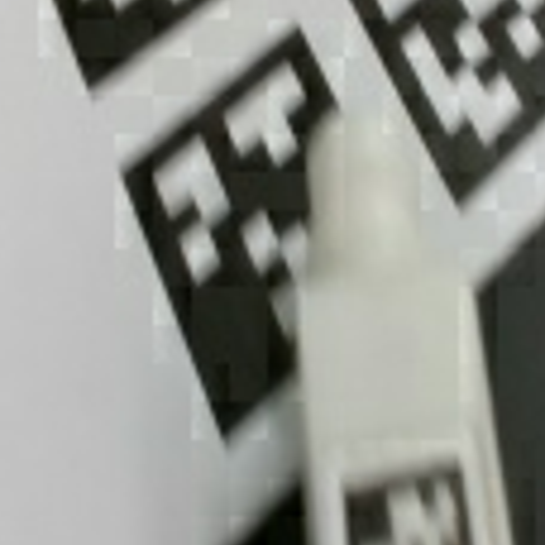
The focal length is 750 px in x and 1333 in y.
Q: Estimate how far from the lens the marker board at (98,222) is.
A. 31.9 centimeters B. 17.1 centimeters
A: B
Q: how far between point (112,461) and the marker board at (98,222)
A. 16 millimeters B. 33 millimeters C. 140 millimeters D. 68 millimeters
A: B
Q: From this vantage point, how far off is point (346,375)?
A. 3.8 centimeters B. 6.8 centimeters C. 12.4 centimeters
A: C
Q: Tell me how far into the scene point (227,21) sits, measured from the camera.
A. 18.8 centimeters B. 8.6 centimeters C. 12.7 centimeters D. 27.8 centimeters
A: A
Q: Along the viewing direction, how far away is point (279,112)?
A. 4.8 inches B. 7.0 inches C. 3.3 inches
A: B
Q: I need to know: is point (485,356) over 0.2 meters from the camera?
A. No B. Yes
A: A
